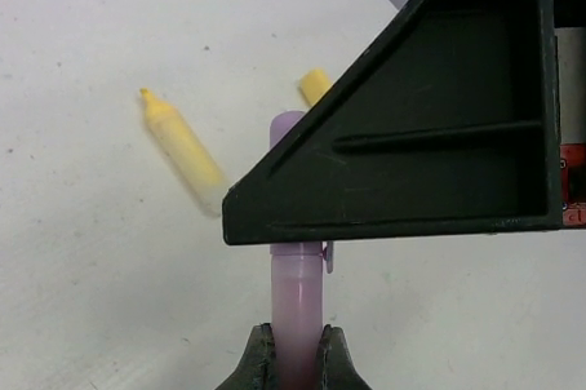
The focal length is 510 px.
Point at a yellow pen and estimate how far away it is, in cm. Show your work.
Location: (183, 153)
Opposite edges: (172, 158), (198, 139)
Size in the image = sqrt((198 - 172)^2 + (158 - 139)^2) = 32 px
Real size ≈ 2.1 cm
Depth = focal length * real size / size in the image = 510 * 2.1 / 32 = 33.5 cm
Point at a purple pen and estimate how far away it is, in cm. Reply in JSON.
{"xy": [293, 296], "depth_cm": 12.9}
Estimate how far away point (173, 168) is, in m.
0.33
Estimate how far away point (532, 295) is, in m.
0.45
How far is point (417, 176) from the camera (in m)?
0.12
